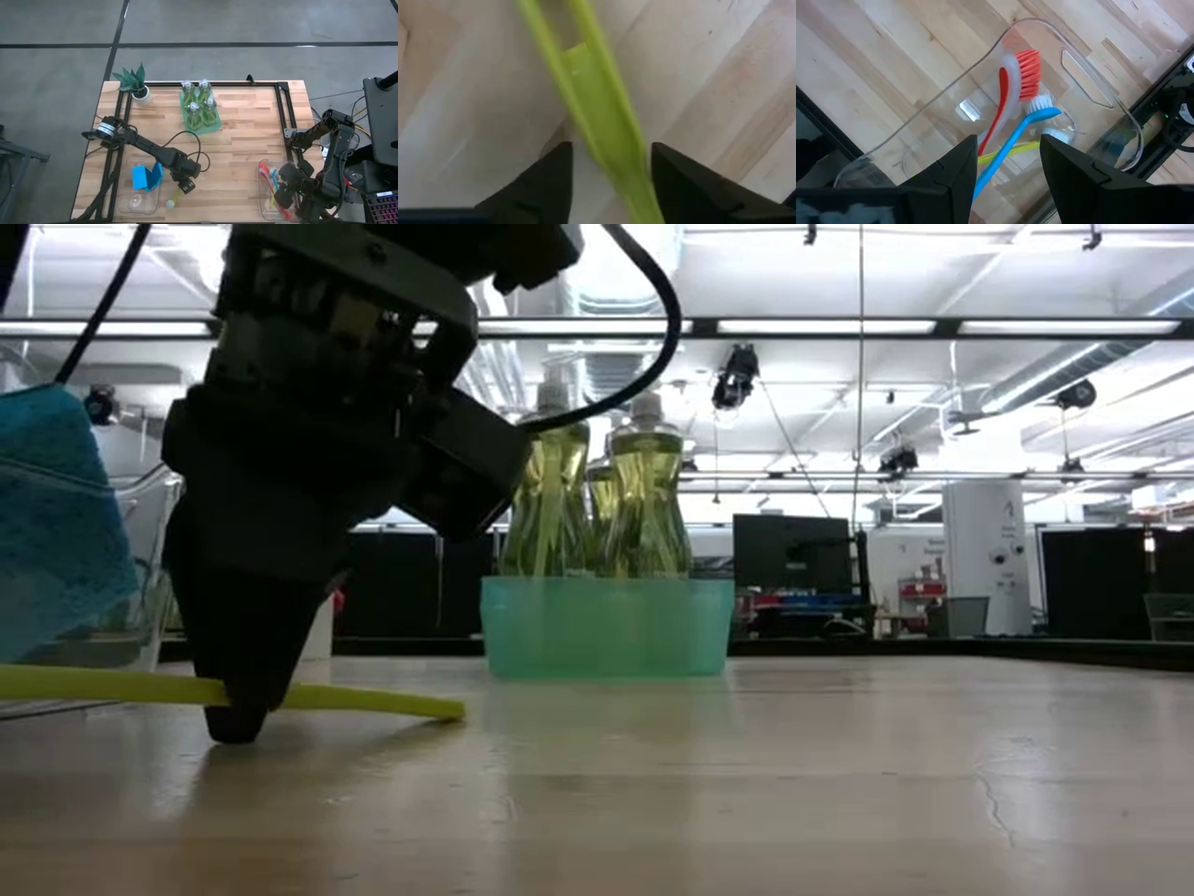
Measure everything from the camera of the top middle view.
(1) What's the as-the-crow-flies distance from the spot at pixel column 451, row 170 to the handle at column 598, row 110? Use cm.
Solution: 5.5 cm
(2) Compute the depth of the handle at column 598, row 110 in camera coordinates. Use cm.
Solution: 9.9 cm
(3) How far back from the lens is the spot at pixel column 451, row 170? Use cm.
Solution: 9.6 cm
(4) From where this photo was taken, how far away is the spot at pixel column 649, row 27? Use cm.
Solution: 10.1 cm
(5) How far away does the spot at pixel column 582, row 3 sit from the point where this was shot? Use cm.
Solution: 8.2 cm
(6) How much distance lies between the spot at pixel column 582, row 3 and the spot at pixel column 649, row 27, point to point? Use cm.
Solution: 3.0 cm
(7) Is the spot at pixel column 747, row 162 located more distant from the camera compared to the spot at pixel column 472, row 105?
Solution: yes
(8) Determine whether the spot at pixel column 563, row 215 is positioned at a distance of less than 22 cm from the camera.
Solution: yes
